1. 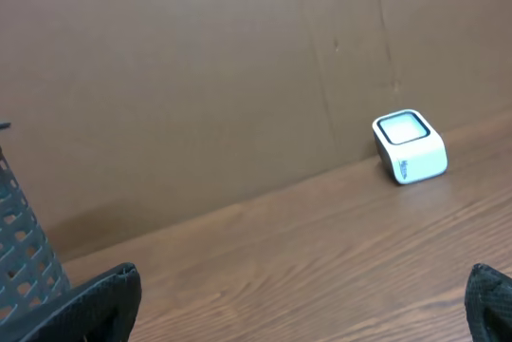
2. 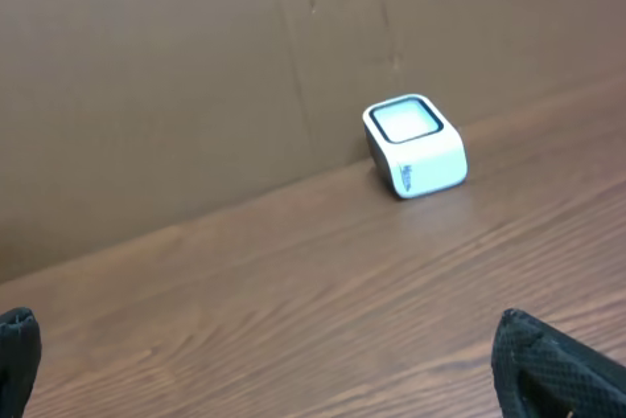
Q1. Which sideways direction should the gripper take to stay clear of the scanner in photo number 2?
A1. left

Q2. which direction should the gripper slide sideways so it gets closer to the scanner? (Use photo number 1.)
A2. right

